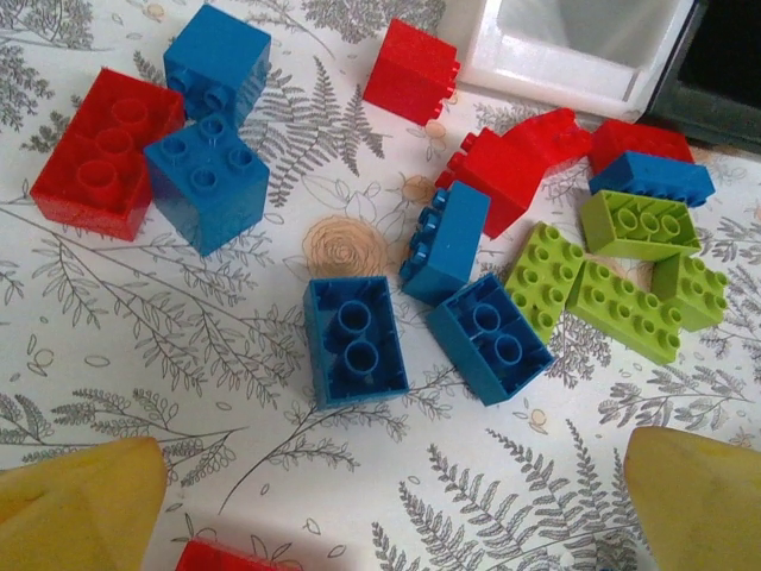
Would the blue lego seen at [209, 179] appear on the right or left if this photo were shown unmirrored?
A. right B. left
B
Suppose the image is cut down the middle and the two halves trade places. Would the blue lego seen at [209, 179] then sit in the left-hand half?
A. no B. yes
A
